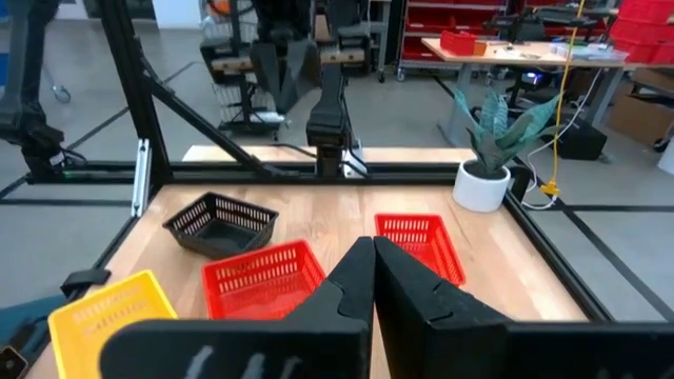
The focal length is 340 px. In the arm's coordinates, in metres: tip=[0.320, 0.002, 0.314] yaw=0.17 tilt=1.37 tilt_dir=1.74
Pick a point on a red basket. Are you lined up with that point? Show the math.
Red basket: at (260, 282)
Spot straight below the gripper: below the picture
Gap right in the picture ≈ -0.120 m
Gap up in the picture ≈ 0.273 m
Picture right, in the arm's axes = (cos(yaw), sin(yaw)) = (cos(0.17), sin(0.17)) = (0.986, 0.169)
Picture up, in the arm's axes = (-sin(yaw), cos(yaw)) = (-0.169, 0.986)
Move = gap right × picture right + gap up × picture up = -0.120 × (0.986, 0.169) + 0.273 × (-0.169, 0.986) = (-0.164, 0.249) m
Target = tip + move = (0.320, 0.002) + (-0.164, 0.249) = (0.156, 0.251) m
Length of the move = √((-0.164)² + 0.249²) = 0.298 m
Lined up (within 0.02 m)? 0.298 ≥ 0.02, so no
